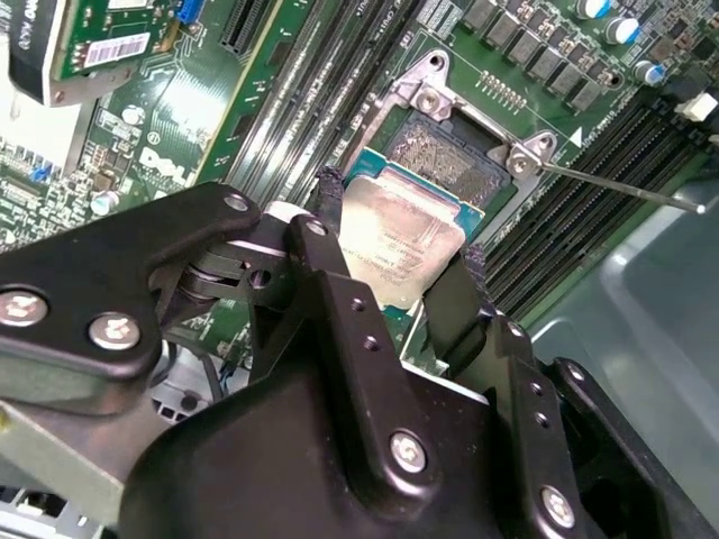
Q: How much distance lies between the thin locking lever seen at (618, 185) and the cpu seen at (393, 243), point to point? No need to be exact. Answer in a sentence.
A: A straight line from the thin locking lever seen at (618, 185) to the cpu seen at (393, 243) would be 8 centimetres long.
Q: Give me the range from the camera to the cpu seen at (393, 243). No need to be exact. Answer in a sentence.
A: The z-distance from the camera to the cpu seen at (393, 243) is 15 centimetres.
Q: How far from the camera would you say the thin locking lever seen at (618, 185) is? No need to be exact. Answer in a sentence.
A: Looking through the camera, the thin locking lever seen at (618, 185) is about 14 centimetres away.
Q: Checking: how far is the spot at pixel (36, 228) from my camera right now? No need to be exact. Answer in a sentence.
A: The distance from the camera to the spot at pixel (36, 228) comes out to 21 centimetres.
